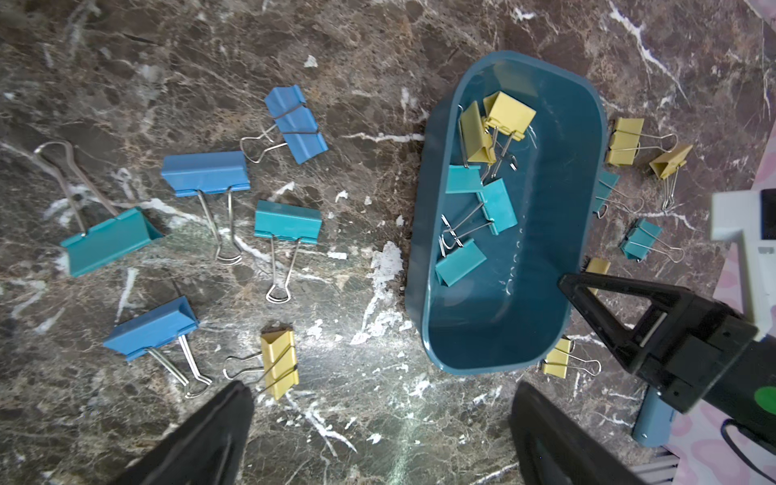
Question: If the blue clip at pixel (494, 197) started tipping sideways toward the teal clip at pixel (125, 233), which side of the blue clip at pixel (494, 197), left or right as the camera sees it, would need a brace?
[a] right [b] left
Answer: b

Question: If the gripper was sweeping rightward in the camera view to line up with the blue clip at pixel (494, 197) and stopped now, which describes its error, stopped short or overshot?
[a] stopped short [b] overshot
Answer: a

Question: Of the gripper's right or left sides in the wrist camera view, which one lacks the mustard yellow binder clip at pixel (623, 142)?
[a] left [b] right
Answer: a

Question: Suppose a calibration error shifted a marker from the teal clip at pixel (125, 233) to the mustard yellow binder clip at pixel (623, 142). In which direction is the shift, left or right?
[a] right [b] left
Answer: a

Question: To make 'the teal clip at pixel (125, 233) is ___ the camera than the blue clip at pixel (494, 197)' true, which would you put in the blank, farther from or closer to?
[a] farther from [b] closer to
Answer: b

